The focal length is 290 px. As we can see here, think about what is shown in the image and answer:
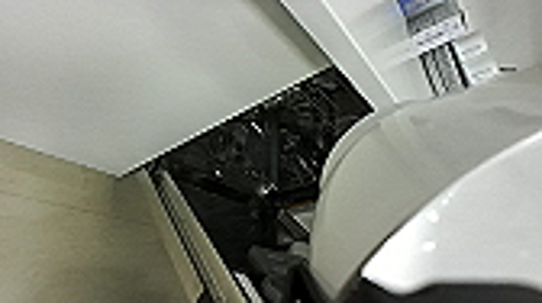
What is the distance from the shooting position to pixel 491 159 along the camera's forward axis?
4.23 inches

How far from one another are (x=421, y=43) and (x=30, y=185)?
1.27m

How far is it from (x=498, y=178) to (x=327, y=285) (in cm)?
9.8

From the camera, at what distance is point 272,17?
389 millimetres

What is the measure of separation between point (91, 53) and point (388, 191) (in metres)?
0.52

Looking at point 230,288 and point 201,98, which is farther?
point 201,98

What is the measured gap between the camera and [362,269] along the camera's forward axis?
11.9 centimetres

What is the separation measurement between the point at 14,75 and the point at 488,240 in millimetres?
723

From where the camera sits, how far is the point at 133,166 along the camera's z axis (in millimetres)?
803

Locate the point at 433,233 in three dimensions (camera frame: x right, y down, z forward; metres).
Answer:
(0.084, 0.043, 0.151)

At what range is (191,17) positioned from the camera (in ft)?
1.31

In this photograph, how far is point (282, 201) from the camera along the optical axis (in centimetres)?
122.3

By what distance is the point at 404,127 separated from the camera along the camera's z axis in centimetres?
16.0

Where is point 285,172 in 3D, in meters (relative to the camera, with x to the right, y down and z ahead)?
(0.065, 0.092, 1.294)

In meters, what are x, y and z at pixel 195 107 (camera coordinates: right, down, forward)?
(-0.150, -0.087, 0.581)

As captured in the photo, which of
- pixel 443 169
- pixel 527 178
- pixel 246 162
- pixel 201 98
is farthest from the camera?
pixel 246 162

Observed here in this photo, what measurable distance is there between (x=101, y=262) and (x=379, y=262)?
3.190 feet

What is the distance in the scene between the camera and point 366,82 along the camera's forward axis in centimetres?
43.7

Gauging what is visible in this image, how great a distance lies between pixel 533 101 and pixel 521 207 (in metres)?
0.05

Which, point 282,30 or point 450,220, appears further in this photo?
point 282,30

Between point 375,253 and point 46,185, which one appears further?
point 46,185

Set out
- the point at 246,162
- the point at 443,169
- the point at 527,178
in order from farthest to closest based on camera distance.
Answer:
the point at 246,162
the point at 527,178
the point at 443,169

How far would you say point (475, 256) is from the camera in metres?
0.15
